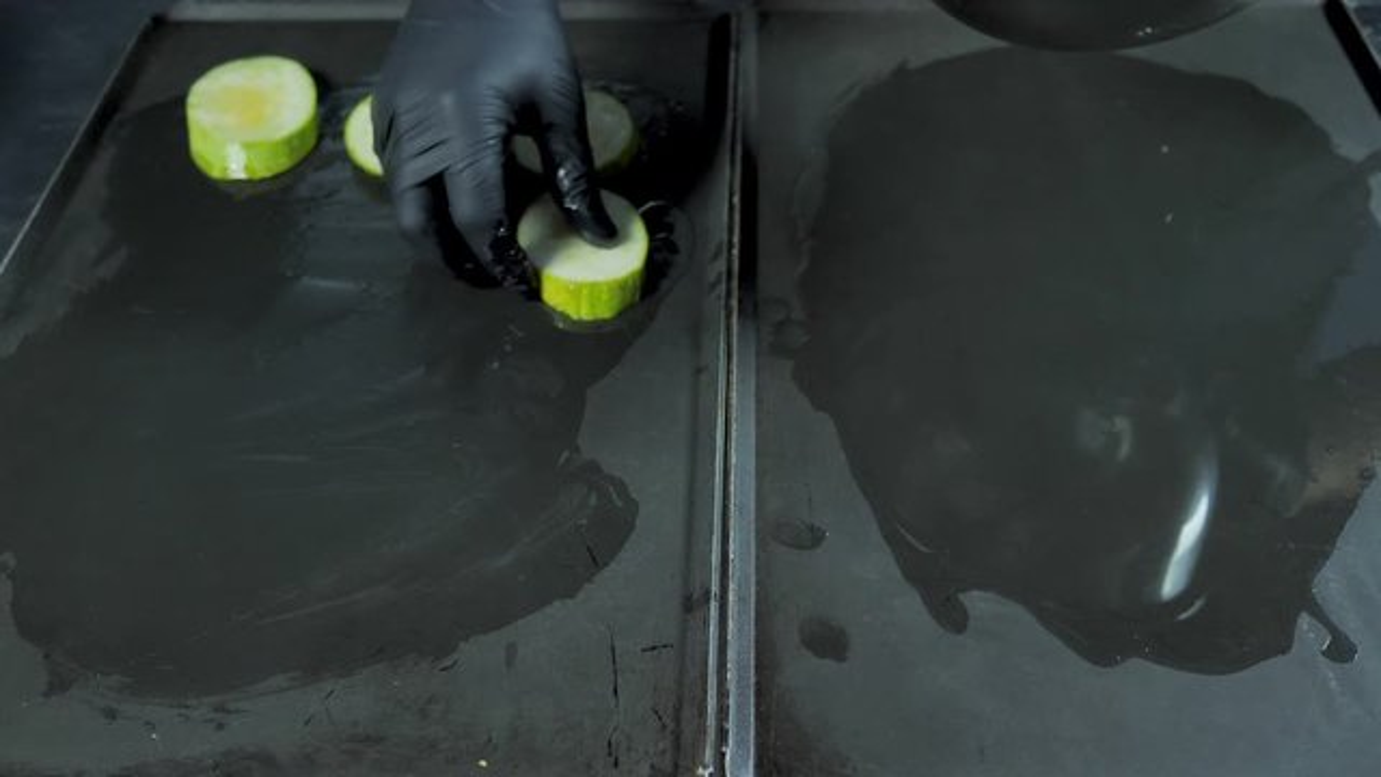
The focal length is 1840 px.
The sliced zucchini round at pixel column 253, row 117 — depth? roughly 0.877 m
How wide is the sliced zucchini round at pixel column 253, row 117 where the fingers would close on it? roughly 0.067 m
